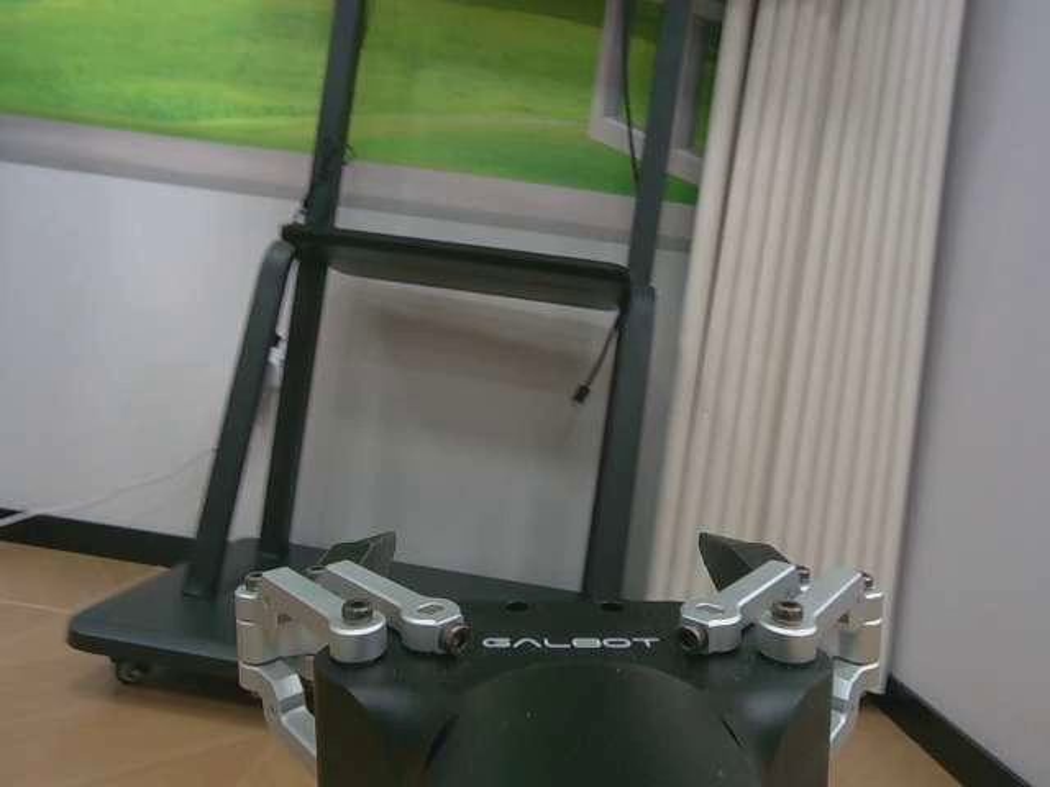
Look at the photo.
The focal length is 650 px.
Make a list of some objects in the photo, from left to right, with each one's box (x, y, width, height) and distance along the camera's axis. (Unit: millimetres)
- green landscape picture: [0, 0, 661, 195], 1140 mm
- black rolling TV stand: [69, 0, 622, 679], 766 mm
- beige curtain: [648, 0, 317, 598], 981 mm

